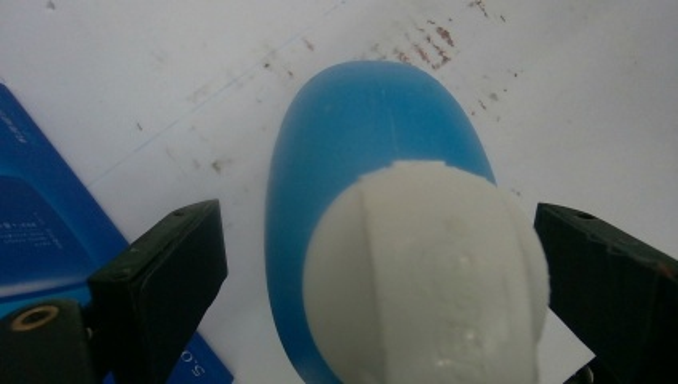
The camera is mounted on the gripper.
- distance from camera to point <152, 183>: 22.7 cm
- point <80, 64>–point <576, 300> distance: 29.4 cm
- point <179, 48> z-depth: 23.3 cm
